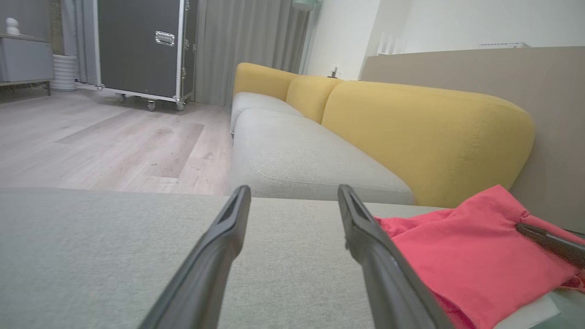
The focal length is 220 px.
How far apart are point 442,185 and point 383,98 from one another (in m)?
0.513

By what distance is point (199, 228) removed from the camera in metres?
0.279

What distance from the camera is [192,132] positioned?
1.868m

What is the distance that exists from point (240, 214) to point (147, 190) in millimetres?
1090

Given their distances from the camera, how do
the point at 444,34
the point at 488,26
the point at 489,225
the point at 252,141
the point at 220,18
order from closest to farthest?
the point at 489,225 < the point at 252,141 < the point at 488,26 < the point at 444,34 < the point at 220,18

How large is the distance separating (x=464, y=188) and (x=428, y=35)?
1313 mm

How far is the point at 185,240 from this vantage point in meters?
0.253

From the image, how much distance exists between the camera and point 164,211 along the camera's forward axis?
0.999 feet

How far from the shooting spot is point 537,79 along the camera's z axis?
71.8 cm

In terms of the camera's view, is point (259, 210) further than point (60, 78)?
No

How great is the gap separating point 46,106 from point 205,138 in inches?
52.69

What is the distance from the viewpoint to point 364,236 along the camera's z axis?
7.7 centimetres

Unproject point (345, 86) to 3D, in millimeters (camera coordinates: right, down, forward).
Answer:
(344, -564, 1432)

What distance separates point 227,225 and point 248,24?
3.704 metres

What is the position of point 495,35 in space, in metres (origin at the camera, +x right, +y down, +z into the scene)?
(1.021, -0.694, 1.056)

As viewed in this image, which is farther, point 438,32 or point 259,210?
point 438,32

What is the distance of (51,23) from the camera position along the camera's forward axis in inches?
80.51

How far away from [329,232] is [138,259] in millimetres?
233

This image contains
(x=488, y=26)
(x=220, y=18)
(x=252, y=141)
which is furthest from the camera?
(x=220, y=18)

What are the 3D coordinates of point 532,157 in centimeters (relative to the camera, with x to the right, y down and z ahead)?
(80.8, -5.4, 71.0)

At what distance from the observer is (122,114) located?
6.276 ft

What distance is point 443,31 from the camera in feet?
4.448

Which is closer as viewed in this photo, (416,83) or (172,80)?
(416,83)
